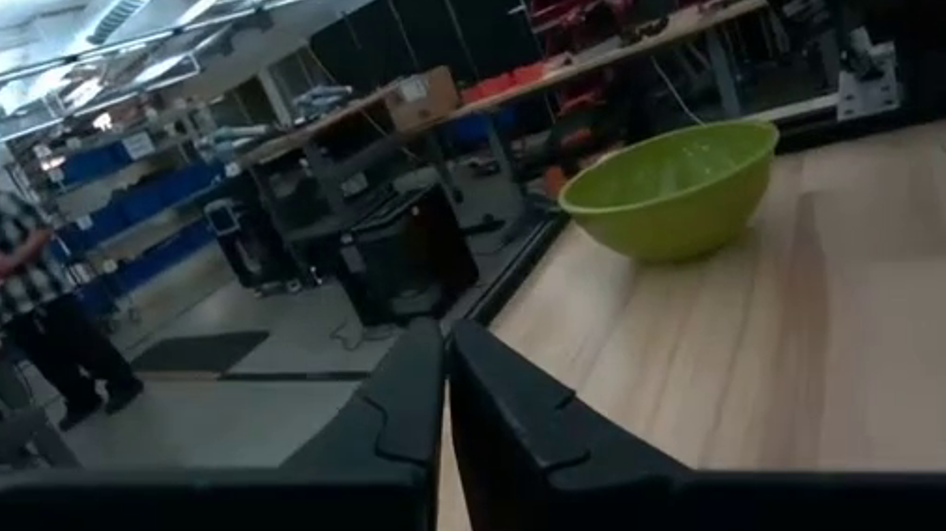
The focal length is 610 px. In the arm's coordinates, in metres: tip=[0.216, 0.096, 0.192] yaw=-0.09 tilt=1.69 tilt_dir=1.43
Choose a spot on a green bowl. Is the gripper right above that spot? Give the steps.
Green bowl: pixel (666, 200)
Where the gripper would land: below the image
Error right in the image ≈ 0.169 m
Error up in the image ≈ 0.362 m
Image right, in the arm's axes = (cos(yaw), sin(yaw)) = (cos(-0.09), sin(-0.09)) = (0.996, -0.090)
Image up, in the arm's axes = (-sin(yaw), cos(yaw)) = (0.090, 0.996)
Move = error right × image right + error up × image up = 0.169 × (0.996, -0.090) + 0.362 × (0.090, 0.996) = (0.201, 0.345) m
Target = tip + move = (0.216, 0.096) + (0.201, 0.345) = (0.417, 0.441) m
Distance to move = √(0.201² + 0.345²) = 0.399 m
Lined up (within 0.02 m)? 0.399 ≥ 0.02, so no
